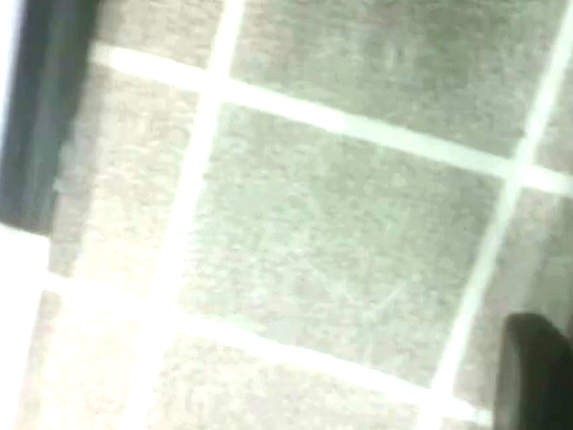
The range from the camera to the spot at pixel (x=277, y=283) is 143 mm.
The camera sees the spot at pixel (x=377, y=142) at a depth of 134 mm.
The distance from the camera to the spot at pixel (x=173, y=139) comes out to 140 mm.
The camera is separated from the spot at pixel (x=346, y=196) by 137 mm.
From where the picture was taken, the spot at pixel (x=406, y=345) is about 142 mm away.
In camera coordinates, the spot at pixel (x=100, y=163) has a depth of 144 mm.
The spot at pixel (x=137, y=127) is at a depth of 141 mm.
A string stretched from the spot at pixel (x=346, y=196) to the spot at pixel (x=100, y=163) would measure 43 mm.
